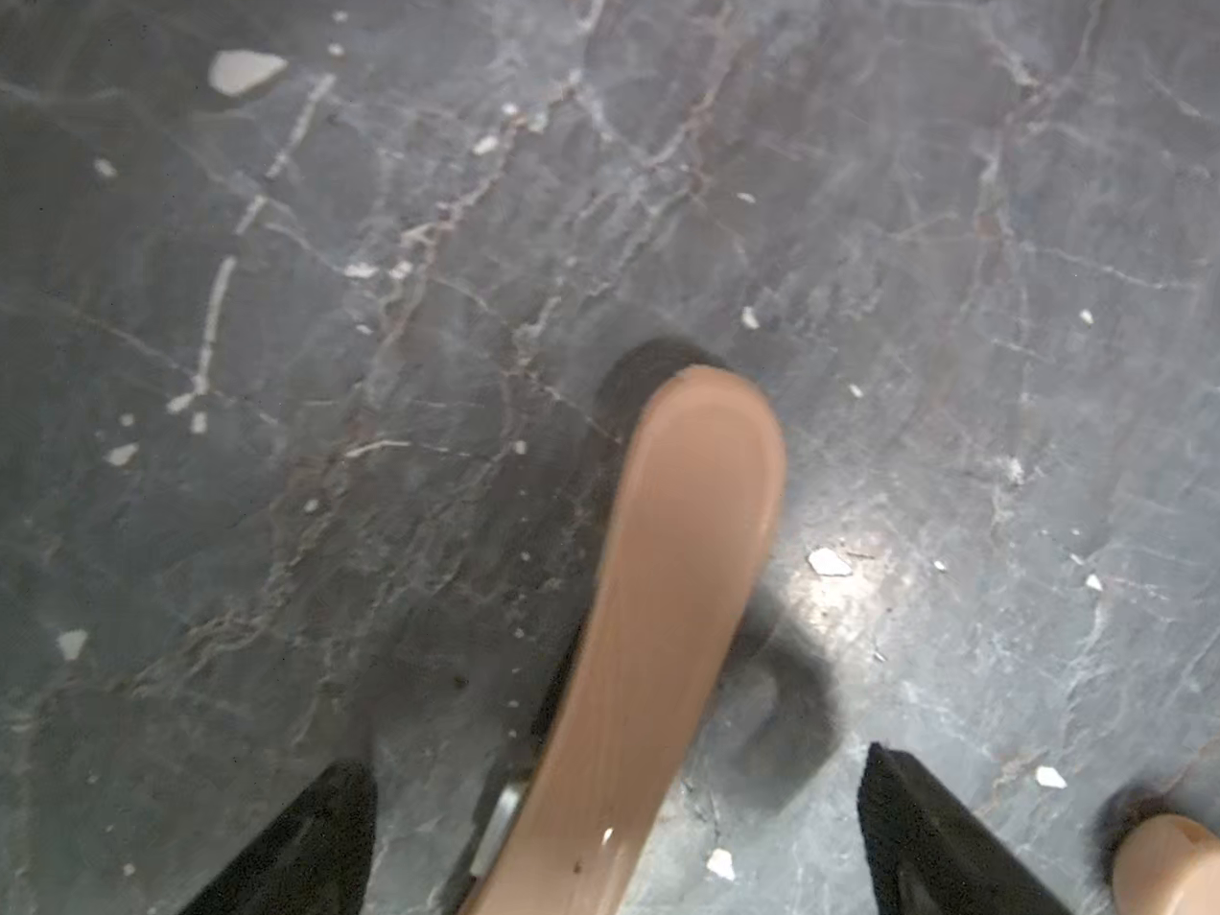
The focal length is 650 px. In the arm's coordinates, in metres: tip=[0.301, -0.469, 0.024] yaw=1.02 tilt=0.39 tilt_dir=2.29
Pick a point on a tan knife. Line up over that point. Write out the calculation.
Tan knife: pixel (658, 645)
Spot straight below the gripper: (621, 801)
Offset right in the image ≈ 0.005 m
Offset up in the image ≈ 0.025 m
Image right, in the arm's axes = (cos(yaw), sin(yaw)) = (cos(1.02), sin(1.02)) = (0.523, 0.852)
Image up, in the arm's axes = (-sin(yaw), cos(yaw)) = (-0.852, 0.523)
Move = offset right × image right + offset up × image up = 0.005 × (0.523, 0.852) + 0.025 × (-0.852, 0.523) = (-0.019, 0.017) m
Goal = tip + move = (0.301, -0.469) + (-0.019, 0.017) = (0.282, -0.452) m
Length of the move = √((-0.019)² + 0.017²) = 0.025 m
Lined up already (within 0.02 m)? 0.025 ≥ 0.02, so no
